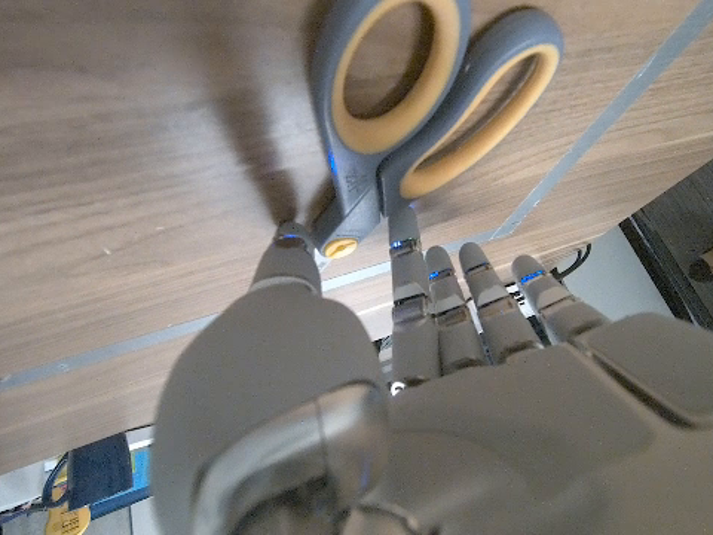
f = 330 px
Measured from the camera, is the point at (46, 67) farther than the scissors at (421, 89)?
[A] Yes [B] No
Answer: B
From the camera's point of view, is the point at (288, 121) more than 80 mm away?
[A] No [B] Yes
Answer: B
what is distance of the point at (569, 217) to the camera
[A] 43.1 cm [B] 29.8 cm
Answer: B
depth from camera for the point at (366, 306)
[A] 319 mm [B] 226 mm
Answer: A
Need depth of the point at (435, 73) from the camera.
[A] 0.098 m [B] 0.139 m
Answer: A
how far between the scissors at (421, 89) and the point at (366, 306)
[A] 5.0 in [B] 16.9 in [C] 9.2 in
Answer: C
